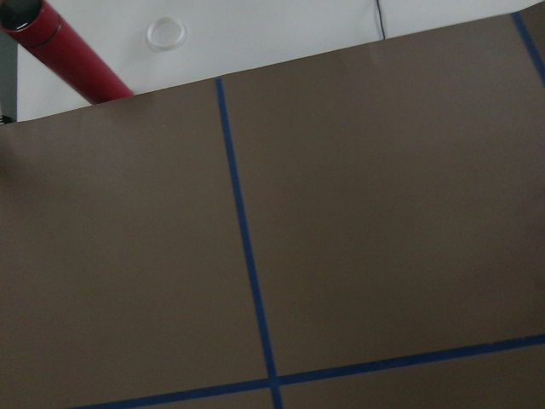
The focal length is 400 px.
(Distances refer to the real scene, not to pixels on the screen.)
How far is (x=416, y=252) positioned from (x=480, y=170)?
12.6 cm

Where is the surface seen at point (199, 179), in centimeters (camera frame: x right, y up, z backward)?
(-9.5, 3.6, -51.5)

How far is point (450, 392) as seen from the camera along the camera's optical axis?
412mm

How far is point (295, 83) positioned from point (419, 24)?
279mm

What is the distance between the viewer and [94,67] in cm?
55.3

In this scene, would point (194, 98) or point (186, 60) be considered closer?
point (194, 98)

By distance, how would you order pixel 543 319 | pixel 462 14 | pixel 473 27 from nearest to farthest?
pixel 543 319, pixel 473 27, pixel 462 14

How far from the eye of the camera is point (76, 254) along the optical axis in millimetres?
511

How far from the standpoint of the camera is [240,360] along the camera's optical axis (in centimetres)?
45.0

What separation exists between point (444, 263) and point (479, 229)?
0.184 feet

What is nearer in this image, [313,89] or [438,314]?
[438,314]

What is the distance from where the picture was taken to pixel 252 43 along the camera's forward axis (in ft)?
2.28

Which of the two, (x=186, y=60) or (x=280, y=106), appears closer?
(x=280, y=106)

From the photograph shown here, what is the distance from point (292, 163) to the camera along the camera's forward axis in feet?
1.65

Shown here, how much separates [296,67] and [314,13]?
218 mm

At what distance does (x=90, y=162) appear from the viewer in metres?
0.54

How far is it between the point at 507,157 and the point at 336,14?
1.273ft

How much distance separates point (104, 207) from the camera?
523 millimetres

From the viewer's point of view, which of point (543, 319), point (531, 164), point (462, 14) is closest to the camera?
point (543, 319)

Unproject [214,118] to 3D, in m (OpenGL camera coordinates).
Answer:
(-0.080, 0.120, -0.536)

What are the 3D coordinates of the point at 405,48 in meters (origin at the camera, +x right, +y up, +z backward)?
(0.176, 0.211, -0.525)

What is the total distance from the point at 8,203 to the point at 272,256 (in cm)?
37.8

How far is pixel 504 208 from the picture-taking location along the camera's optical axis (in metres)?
0.45
